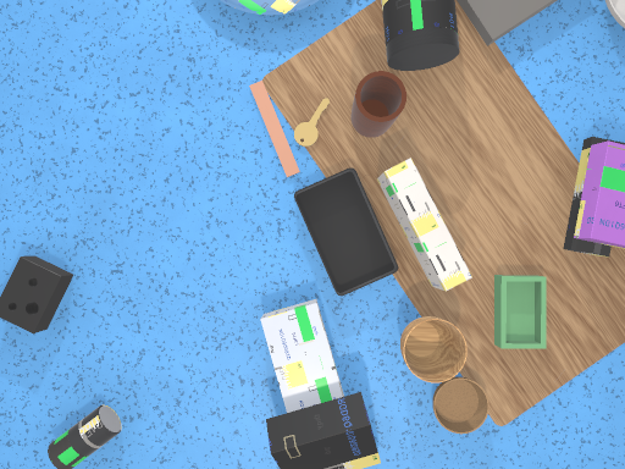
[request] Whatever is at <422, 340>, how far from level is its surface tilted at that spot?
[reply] 0 degrees
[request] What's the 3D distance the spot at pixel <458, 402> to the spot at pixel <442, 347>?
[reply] 6.0 centimetres
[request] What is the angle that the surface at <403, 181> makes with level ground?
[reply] 0 degrees
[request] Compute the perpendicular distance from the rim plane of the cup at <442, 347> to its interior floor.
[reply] 5.6 centimetres
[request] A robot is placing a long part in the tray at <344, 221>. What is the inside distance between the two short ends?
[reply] 11.1 centimetres
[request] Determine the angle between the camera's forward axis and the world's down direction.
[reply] 1 degree
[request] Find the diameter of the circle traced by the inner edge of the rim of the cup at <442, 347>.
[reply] 5.6 centimetres
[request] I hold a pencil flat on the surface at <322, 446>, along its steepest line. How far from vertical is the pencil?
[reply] 47 degrees
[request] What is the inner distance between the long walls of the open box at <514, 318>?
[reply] 3.4 centimetres
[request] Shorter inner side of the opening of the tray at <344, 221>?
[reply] 6.4 centimetres
